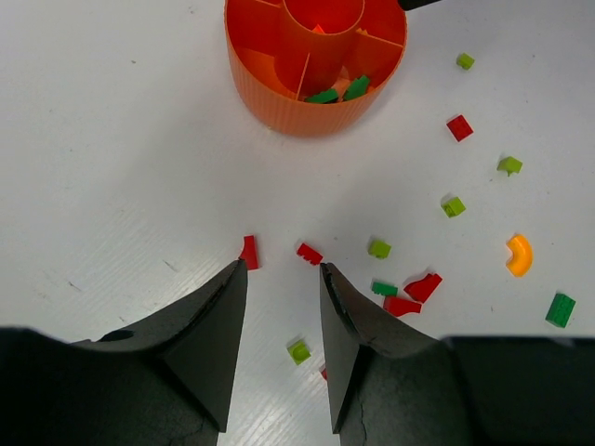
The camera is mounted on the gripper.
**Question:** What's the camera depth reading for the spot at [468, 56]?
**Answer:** about 40.0 centimetres

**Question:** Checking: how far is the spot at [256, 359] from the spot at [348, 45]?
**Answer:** about 28.5 centimetres

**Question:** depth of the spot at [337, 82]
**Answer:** about 35.4 centimetres

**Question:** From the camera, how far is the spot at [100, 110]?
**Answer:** about 35.4 centimetres

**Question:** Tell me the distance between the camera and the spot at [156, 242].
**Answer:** about 34.4 centimetres

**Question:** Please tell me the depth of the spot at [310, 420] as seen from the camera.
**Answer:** about 33.9 centimetres

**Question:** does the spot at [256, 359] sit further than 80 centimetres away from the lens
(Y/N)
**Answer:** N

